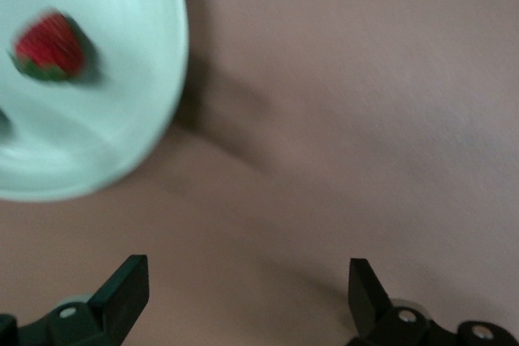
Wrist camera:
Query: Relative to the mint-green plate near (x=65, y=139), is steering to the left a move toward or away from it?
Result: toward
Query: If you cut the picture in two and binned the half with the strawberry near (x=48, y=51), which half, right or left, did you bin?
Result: left
